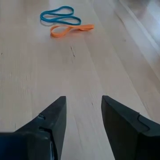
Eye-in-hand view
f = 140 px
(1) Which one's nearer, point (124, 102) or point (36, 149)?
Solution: Point (36, 149)
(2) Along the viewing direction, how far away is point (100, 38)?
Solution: Roughly 0.270 metres
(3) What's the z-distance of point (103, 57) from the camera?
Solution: Roughly 0.244 metres
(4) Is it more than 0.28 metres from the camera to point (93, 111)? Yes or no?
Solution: No
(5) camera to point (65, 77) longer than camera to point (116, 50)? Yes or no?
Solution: No
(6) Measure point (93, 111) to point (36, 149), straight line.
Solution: Roughly 0.143 metres
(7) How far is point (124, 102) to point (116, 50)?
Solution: Roughly 0.102 metres
